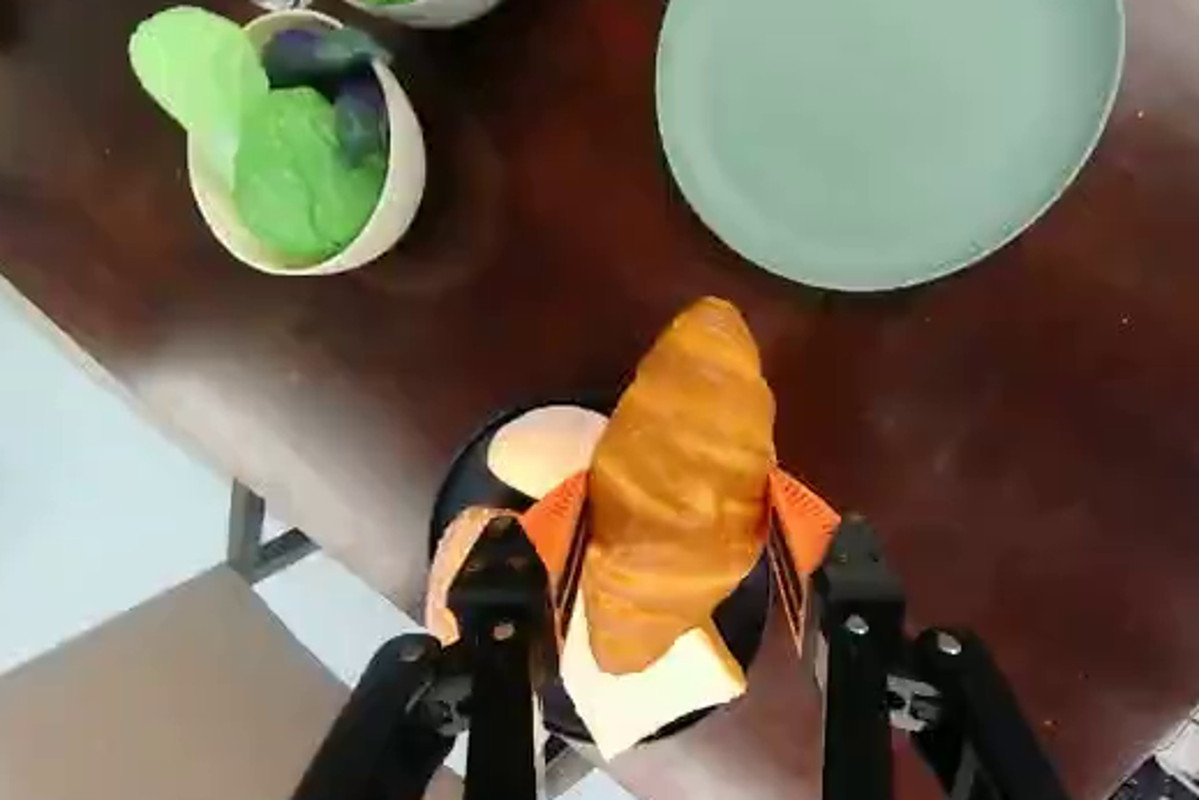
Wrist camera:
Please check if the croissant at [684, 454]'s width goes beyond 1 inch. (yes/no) Yes.
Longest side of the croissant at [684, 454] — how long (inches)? 5 inches.
